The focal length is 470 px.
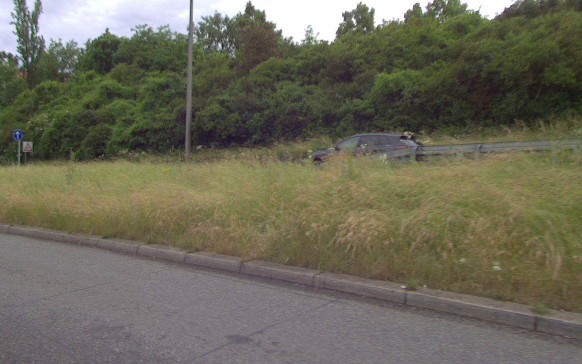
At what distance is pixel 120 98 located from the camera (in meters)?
42.8

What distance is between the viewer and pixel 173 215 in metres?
8.11

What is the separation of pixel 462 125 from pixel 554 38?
16.8 ft

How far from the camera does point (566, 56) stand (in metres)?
20.4

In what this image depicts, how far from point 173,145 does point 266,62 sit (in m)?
8.86

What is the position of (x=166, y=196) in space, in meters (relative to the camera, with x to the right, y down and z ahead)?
(-2.47, 0.28, 9.10)

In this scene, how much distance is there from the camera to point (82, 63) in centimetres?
6395

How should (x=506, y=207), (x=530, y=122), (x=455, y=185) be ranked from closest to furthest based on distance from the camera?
(x=506, y=207) → (x=455, y=185) → (x=530, y=122)

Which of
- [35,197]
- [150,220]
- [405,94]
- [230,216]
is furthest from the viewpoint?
[405,94]

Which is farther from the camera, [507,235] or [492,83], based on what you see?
[492,83]

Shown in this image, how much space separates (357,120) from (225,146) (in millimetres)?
9321

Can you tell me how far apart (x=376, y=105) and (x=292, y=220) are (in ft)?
62.6

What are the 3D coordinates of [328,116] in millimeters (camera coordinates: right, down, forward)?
(2079, -3560, 26417)

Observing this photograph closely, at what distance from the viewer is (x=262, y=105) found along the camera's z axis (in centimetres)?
2999

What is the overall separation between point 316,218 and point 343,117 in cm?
1945

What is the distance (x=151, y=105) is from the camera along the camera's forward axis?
36954 millimetres

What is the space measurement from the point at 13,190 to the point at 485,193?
37.4 ft

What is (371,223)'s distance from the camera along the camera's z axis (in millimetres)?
6122

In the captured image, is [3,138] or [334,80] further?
[3,138]

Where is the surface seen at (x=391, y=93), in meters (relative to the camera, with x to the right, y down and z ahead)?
(5.18, -4.47, 24.74)

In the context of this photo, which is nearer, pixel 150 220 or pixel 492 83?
pixel 150 220

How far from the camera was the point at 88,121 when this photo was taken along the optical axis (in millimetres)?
39269

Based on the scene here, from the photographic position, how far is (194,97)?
37400 millimetres
